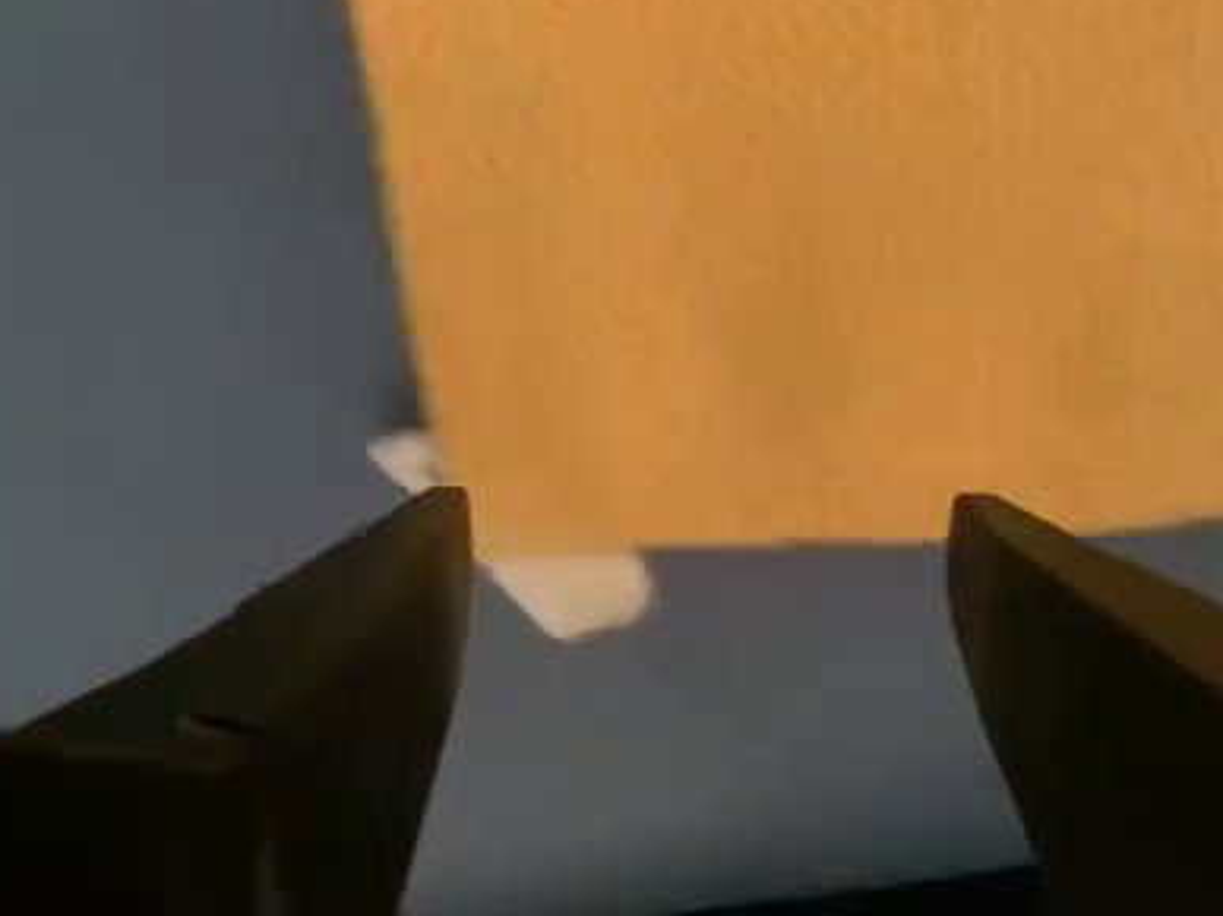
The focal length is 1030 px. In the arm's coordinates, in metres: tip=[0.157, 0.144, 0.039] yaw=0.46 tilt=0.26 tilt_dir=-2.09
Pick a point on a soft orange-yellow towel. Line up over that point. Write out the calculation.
Soft orange-yellow towel: at (1009, 127)
Spot straight below the gripper: (763, 325)
Offset right in the picture ≈ 0.030 m
Offset up in the picture ≈ 0.031 m
Picture right, in the arm's axes = (cos(yaw), sin(yaw)) = (cos(0.46), sin(0.46)) = (0.896, 0.444)
Picture up, in the arm's axes = (-sin(yaw), cos(yaw)) = (-0.444, 0.896)
Move = offset right × picture right + offset up × picture up = 0.030 × (0.896, 0.444) + 0.031 × (-0.444, 0.896) = (0.013, 0.041) m
Goal = tip + move = (0.157, 0.144) + (0.013, 0.041) = (0.170, 0.185) m
Distance to move = √(0.013² + 0.041²) = 0.043 m
Lined up before moving (within 0.02 m)? 0.043 ≥ 0.02, so no
